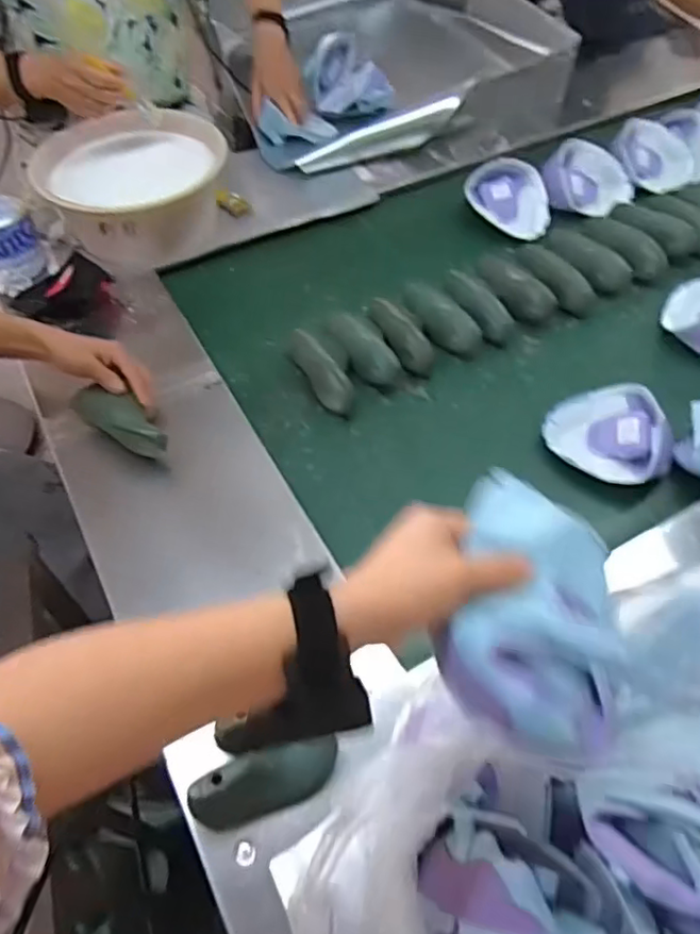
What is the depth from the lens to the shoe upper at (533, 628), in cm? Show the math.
Opposite edges: (524, 481), (524, 746)
True size across the view ≈ 15.8 cm
Size in pixels = 746 - 481 = 265 px
Focal length ≈ 660 px
Distance from the camera = focal length · true size / size in pixels = 660 · 15.8 / 265 = 39.4 cm
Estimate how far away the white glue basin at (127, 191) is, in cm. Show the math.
Opposite edges: (26, 168), (224, 168)
True size across the view ≈ 33.1 cm
Size in pixels = 224 - 26 = 198 px
Distance from the camera = focal length · true size / size in pixels = 660 · 33.1 / 198 = 110.3 cm
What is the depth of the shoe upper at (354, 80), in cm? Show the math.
Opposite edges: (306, 85), (392, 86)
True size across the view ≈ 17.0 cm
Size in pixels = √((392 - 306)² + (86 - 85)²) = 86 px
Distance from the camera = focal length · true size / size in pixels = 660 · 17.0 / 86 = 130.5 cm
